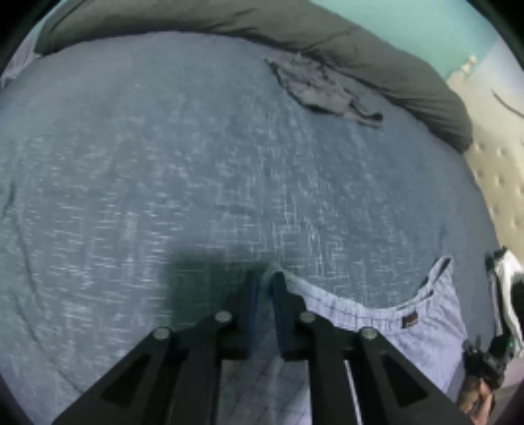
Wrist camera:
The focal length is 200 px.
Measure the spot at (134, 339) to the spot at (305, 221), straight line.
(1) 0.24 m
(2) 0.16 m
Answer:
(2)
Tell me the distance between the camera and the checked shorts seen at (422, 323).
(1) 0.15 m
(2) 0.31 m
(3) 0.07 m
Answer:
(1)
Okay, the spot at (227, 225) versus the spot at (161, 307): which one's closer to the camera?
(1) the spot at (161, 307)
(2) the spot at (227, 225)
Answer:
(1)
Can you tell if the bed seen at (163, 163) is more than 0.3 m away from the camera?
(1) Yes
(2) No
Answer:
(2)
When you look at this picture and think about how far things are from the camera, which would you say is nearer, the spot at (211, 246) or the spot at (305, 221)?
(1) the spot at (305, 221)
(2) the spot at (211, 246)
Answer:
(2)
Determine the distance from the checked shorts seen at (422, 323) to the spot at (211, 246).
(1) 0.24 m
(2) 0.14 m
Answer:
(1)
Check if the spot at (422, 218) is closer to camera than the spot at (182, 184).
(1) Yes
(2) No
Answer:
(2)
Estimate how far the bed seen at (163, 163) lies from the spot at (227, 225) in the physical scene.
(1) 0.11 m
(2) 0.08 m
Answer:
(2)
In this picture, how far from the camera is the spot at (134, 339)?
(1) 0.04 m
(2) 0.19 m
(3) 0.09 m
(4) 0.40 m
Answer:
(3)
